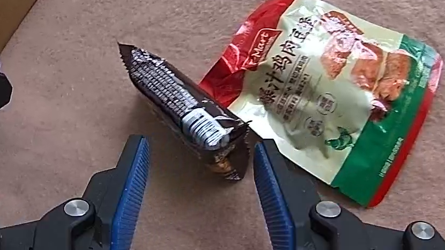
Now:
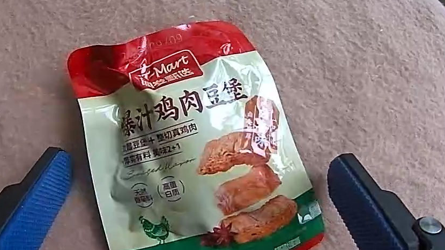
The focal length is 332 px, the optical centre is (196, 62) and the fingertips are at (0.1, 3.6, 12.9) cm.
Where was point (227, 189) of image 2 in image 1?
[356, 74]
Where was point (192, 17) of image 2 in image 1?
out of view
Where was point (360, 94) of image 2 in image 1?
out of view
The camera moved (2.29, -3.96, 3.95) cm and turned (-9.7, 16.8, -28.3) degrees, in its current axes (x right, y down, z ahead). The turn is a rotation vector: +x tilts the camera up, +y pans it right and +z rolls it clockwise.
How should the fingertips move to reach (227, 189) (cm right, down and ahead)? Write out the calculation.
Same point in image 1: (356, 74)
Lens distortion: large, but it has little effect on this depth
With the camera's turn undone = (356, 74) rotated by (9.7, -16.8, 28.3) degrees = (242, 66)
Parallax in y = 66 - 189 = -123 px
Pixels from centre = 66 - 62 = 4 px
Depth = (focal length × move down - pixels from centre × move ahead) / parallax = (332 × (-3.96) - 4 × 3.95) / (-123) = (-1314.72 - 15.8) / (-123) = -1330.52 / (-123) = 10.8 cm
Right of the camera ≈ 1.1 cm
Down from the camera ≈ 4.4 cm
From the fingertips = (right, down, depth) - fingertips = (1.1, 4.4, 10.8) - (0.1, 3.6, 12.9) = (1.0, 0.8, -2.1) cm
If I closed now, would that point be between the fingertips? yes
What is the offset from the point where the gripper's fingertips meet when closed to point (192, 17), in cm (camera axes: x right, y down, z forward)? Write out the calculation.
Same point in image 1: out of view, so can't triangulate
Depth ≈ 13.8 cm
Right of the camera = (x - centre x) × depth / focal length = (192 - 196) × 13.8 / 332 = -0.2 cm
Down from the camera = (y - centre y) × depth / focal length = (17 - 62) × 13.8 / 332 = -1.9 cm
From the fingertips = (right, down, depth) - fingertips = (-0.2, -1.9, 13.8) - (0.1, 3.6, 12.9) = (-0.3, -5.5, 0.9) cm
If I closed now, would that point be between the fingertips? no
